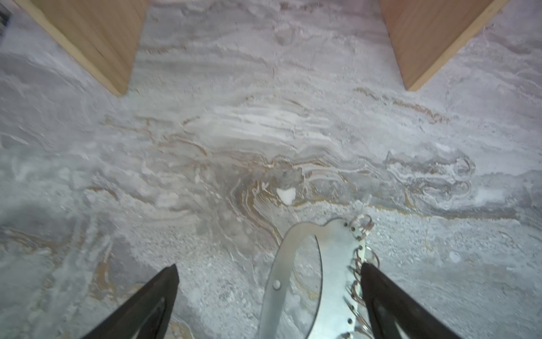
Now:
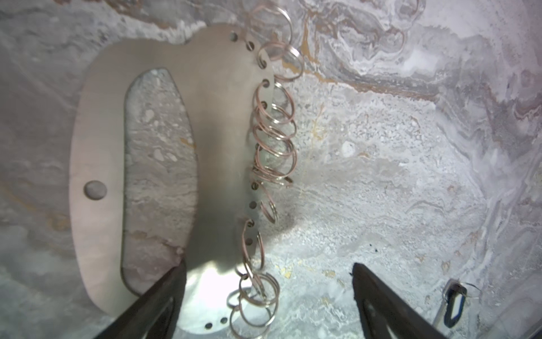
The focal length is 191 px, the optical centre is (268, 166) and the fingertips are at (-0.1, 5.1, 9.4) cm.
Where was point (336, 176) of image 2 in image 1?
[452, 276]
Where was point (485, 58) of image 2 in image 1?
out of view
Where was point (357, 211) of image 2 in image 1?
[483, 307]
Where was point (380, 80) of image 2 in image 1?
[461, 210]
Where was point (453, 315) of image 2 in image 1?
out of view
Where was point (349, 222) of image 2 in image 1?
[479, 317]
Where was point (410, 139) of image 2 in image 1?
[507, 248]
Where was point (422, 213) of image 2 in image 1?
out of view
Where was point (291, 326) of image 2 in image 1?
out of view
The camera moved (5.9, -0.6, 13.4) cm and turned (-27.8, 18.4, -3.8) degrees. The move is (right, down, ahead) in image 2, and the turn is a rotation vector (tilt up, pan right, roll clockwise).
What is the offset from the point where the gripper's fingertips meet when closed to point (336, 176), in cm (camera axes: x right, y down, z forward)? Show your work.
In image 1: (452, 276)
Lens distortion: small
Without the rotation = (452, 276) rotated by (27.8, -18.4, 3.8) degrees = (342, 170)
Disparity in x = 342 - 336 = 6 px, too small to triangulate
Depth by eye ~ 12.5 cm
Right of the camera = (x - centre x) * depth / focal length = (336 - 268) * 12.5 / 191 = 4.5 cm
Down from the camera = (y - centre y) * depth / focal length = (176 - 166) * 12.5 / 191 = 0.7 cm
Offset = (right, down, depth) - fingertips = (4.5, 0.7, 12.5) - (-0.1, 5.1, 9.4) = (4.6, -4.4, 3.1) cm
Between the fingers? no
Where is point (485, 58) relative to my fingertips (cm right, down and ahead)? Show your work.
In image 1: out of view, so can't triangulate
Depth by eye ~ 15.8 cm
Right of the camera ~ 18.0 cm
Down from the camera ~ -8.4 cm
Offset = (right, down, depth) - fingertips = (18.0, -8.4, 15.8) - (-0.1, 5.1, 9.4) = (18.1, -13.5, 6.4) cm
Between the fingers? no
